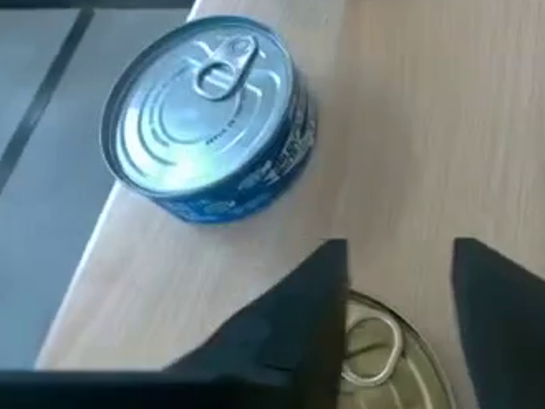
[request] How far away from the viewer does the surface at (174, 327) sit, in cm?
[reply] 21.7 centimeters.
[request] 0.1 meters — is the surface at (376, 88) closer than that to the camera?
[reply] No.
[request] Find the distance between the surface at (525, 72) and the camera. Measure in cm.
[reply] 19.8 centimeters.
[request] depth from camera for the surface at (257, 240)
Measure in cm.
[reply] 21.7 centimeters.
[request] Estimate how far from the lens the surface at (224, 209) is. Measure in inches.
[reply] 8.4 inches.
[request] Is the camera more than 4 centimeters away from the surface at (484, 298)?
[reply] Yes.
